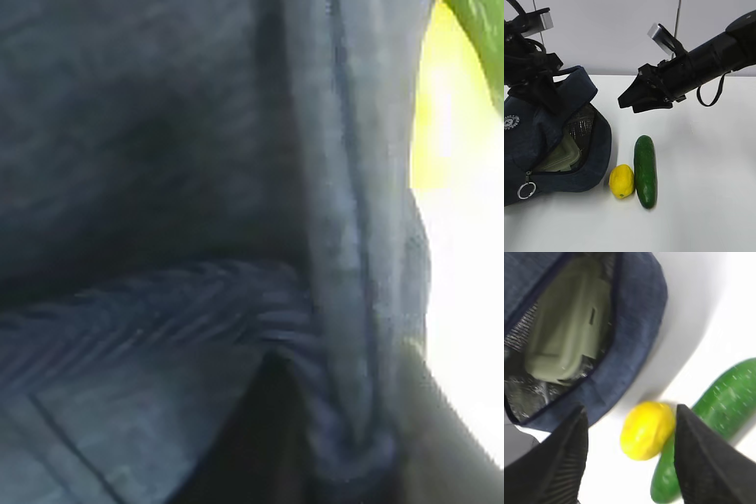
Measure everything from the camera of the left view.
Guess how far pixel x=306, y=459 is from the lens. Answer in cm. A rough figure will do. It's about 9 cm away.
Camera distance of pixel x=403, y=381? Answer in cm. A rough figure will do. The depth is 10 cm.
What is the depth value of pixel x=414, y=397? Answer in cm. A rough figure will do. 10 cm or so.
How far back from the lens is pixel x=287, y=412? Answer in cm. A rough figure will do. 10 cm.
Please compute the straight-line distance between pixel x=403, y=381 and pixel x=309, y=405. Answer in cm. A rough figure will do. 1 cm or so.
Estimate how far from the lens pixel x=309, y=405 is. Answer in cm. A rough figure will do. Approximately 10 cm.
